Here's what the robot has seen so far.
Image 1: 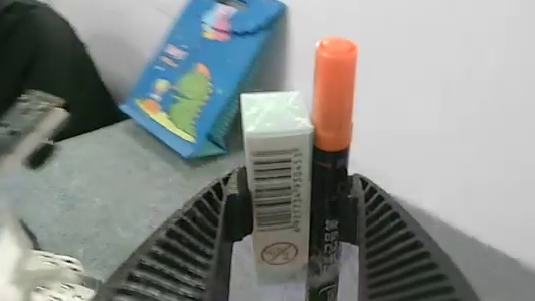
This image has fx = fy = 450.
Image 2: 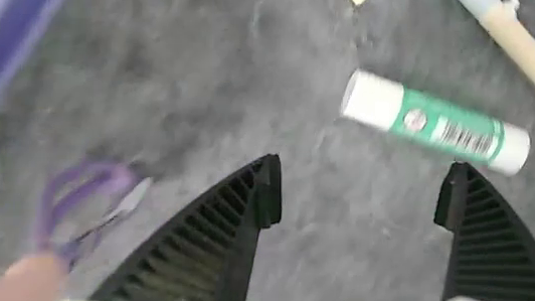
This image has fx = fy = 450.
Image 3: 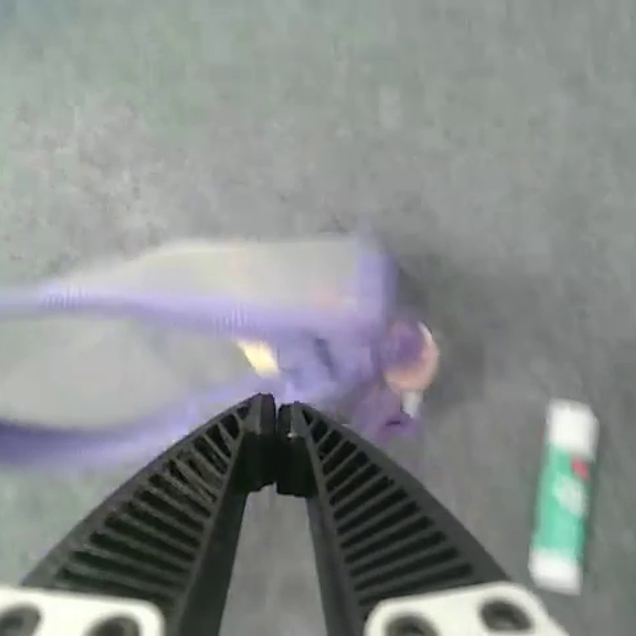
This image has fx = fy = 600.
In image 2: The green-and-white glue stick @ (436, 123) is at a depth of 20.2 cm.
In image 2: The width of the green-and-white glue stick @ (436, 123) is 2.2 cm.
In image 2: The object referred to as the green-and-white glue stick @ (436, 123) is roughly 8.9 cm long.
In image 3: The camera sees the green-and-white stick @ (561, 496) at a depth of 28.6 cm.
